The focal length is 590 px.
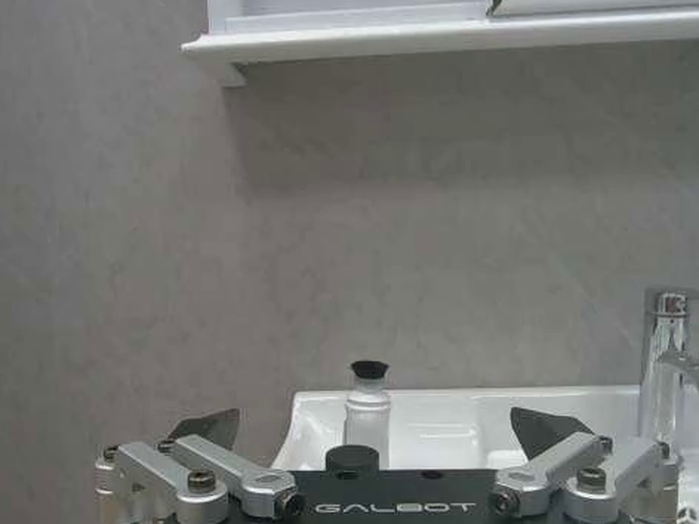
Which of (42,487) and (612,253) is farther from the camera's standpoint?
(42,487)

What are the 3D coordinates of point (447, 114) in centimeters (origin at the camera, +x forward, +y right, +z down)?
(66.3, 11.2, -16.7)

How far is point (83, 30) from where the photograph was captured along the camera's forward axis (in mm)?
694

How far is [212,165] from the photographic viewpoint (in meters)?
0.689

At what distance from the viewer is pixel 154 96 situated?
2.267ft

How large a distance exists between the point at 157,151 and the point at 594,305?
544 millimetres

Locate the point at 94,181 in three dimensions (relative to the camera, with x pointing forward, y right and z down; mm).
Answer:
(702, -310, -98)

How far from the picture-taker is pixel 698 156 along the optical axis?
64.5 cm

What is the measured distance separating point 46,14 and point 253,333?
45.8 centimetres

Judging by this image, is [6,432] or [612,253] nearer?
[612,253]

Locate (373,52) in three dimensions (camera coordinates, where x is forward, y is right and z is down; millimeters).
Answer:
(570, 24, -204)

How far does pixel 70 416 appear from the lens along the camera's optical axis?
2.369 ft

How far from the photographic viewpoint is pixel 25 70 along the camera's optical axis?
0.702 meters

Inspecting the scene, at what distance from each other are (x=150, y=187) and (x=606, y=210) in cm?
53.3

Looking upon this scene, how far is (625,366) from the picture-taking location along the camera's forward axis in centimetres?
66.3

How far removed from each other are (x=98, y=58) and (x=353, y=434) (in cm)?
53.8

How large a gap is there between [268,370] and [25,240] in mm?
344

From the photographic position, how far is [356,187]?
0.676m

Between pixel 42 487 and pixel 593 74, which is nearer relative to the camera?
pixel 593 74

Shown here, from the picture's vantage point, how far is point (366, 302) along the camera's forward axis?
0.683 meters

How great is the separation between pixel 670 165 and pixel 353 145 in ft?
1.168
